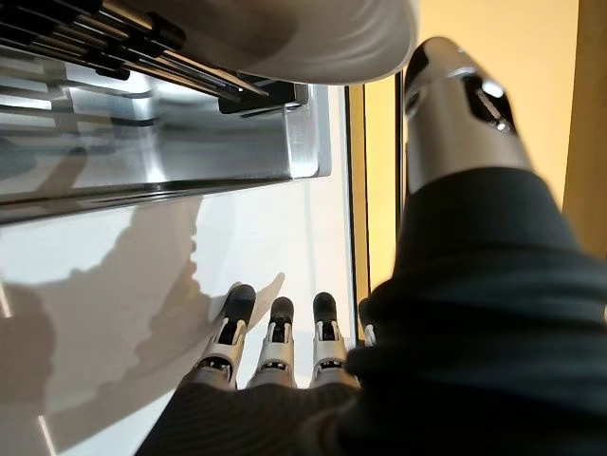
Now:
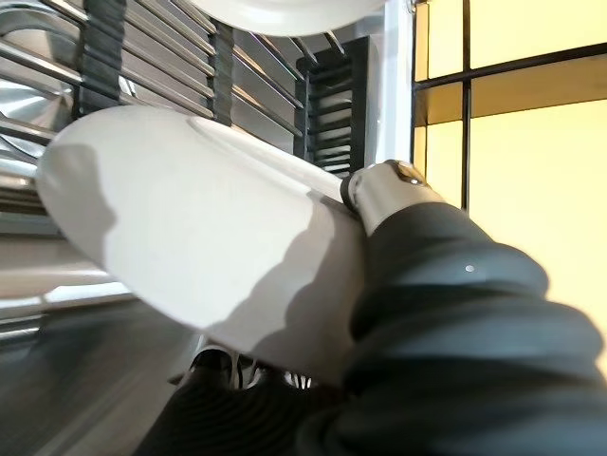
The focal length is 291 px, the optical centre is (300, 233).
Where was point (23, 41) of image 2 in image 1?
out of view
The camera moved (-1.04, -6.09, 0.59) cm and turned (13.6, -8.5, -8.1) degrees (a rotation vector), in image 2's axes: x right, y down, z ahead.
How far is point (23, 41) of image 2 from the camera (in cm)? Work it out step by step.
In image 1: out of view, so can't triangulate
Depth by eye ≈ 12.5 cm
